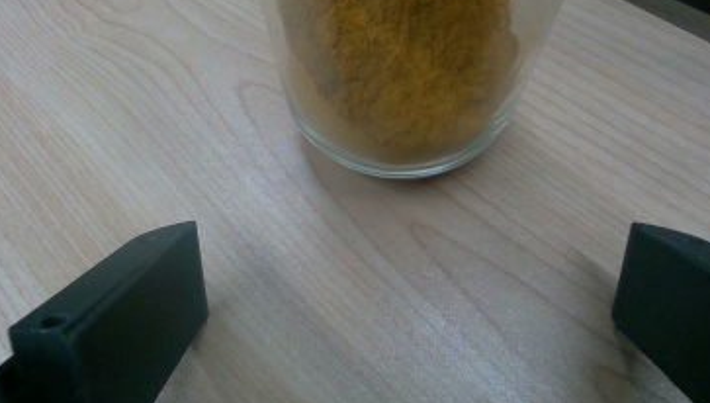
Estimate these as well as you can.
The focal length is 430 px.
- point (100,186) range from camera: 9.1 centimetres
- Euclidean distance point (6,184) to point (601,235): 12.3 centimetres
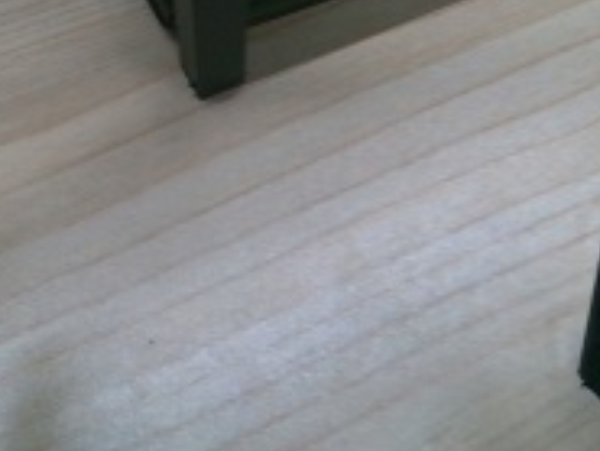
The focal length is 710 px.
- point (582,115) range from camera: 12.3 centimetres
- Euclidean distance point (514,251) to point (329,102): 3.7 centimetres
